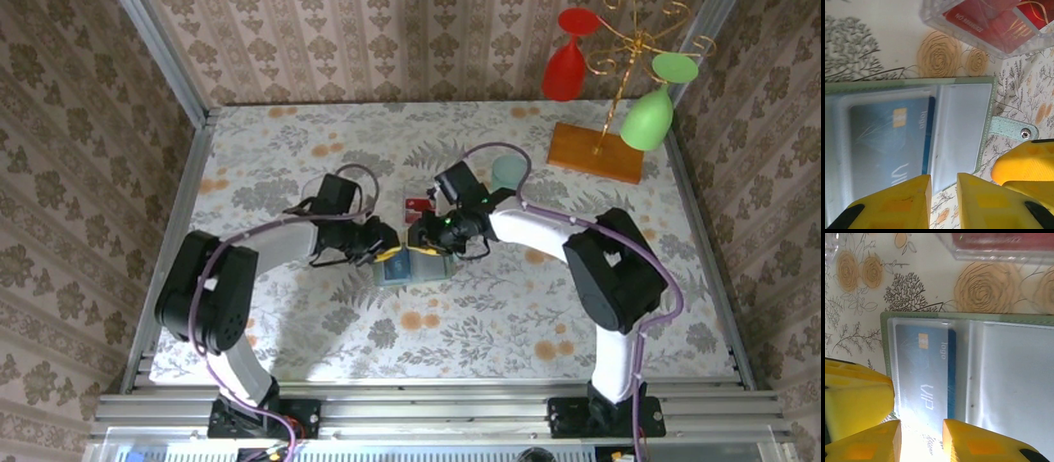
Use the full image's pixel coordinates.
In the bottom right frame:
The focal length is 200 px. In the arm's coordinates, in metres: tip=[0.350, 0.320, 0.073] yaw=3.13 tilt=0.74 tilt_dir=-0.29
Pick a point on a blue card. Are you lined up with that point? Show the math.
Blue card: at (923, 364)
Where the gripper would land if lowered vertically: (971, 393)
Offset right in the image: about -0.037 m
Offset up in the image: about 0.014 m
Image right, in the arm's axes = (cos(yaw), sin(yaw)) = (cos(3.13), sin(3.13)) = (-1.000, 0.012)
Image up, in the arm's axes = (-sin(yaw), cos(yaw)) = (-0.012, -1.000)
Move = offset right * image right + offset up * image up = -0.037 * (-1.000, 0.012) + 0.014 * (-0.012, -1.000) = (0.037, -0.014) m
Goal = tip + move = (0.350, 0.320) + (0.037, -0.014) = (0.387, 0.306) m
Length of the move = sqrt(0.037^2 + (-0.014)^2) = 0.040 m
Lined up (within 0.02 m)? 0.040 >= 0.02, so no
